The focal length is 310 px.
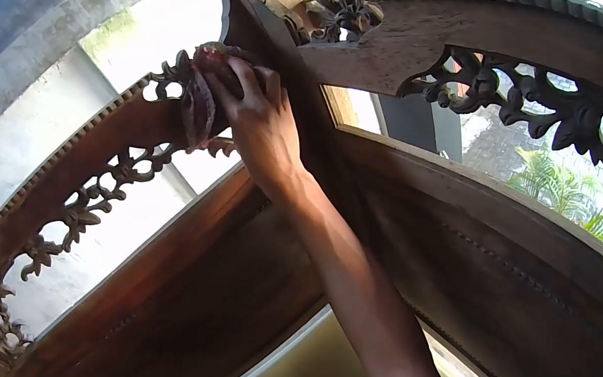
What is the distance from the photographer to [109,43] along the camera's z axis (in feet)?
3.582

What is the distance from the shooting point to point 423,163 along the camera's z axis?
332 millimetres

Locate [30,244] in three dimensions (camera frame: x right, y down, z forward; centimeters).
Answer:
(-34.7, 6.8, 28.5)

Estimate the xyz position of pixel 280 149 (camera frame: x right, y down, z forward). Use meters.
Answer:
(-0.023, -0.043, 0.345)

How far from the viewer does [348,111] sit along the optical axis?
23.02 inches

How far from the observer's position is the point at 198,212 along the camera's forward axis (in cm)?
44.0

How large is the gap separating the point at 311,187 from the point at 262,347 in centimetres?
50.2

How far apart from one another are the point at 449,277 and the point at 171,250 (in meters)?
0.425

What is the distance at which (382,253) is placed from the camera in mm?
564

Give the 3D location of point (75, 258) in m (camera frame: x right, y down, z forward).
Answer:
(-1.312, 0.404, 1.437)

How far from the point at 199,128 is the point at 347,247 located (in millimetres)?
212

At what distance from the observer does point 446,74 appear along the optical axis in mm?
241

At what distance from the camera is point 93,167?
1.045 feet

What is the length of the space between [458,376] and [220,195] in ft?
2.208

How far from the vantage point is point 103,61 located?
3.622 feet

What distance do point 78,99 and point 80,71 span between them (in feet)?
0.476

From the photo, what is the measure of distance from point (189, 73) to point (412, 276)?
18.92 inches

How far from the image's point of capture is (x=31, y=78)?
98.2cm
